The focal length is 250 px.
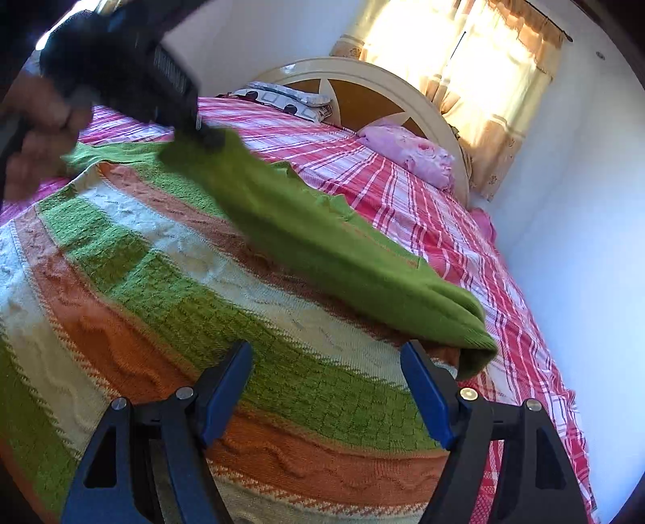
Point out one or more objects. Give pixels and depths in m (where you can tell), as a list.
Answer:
- cream headboard (363, 77): 1.264 m
- knitted sweater (169, 282): 0.127 m
- pink pillow (411, 153): 1.127 m
- patterned pillow (282, 99): 1.217 m
- green sleeve (323, 250): 0.166 m
- white wall (585, 242)

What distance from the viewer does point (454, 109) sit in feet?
4.143

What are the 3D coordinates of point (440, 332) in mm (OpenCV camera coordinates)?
(85, 40, 165)

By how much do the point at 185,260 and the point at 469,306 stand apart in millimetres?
215

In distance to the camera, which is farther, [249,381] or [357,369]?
[357,369]

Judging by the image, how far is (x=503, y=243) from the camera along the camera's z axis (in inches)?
64.49

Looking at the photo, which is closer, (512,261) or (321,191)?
(321,191)

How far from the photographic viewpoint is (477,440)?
47mm

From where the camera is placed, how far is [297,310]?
160mm

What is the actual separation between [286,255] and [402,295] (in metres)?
0.084

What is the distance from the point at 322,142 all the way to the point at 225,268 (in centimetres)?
71.4

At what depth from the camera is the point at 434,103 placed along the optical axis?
4.150ft

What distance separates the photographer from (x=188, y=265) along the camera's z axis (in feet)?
0.471

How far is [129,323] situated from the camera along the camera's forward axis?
0.319 feet

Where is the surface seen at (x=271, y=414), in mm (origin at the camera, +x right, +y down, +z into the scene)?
(-25, 65, 103)

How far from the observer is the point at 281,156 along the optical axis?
44.8cm

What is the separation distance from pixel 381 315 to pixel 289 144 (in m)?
0.546
